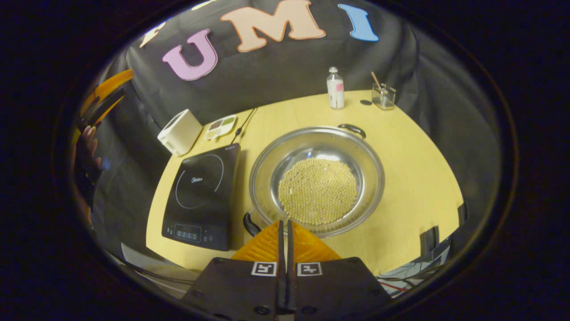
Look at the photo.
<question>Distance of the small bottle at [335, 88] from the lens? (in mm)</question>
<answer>Approximately 413 millimetres.</answer>
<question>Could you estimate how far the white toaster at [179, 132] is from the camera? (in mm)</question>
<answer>Approximately 485 millimetres.</answer>
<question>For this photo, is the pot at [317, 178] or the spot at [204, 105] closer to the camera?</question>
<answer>The pot at [317, 178].</answer>
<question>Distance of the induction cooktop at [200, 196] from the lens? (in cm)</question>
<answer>Approximately 31.8 centimetres.</answer>
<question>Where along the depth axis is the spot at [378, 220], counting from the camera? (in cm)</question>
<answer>Approximately 23.5 centimetres.</answer>
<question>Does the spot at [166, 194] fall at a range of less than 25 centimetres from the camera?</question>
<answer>No.</answer>
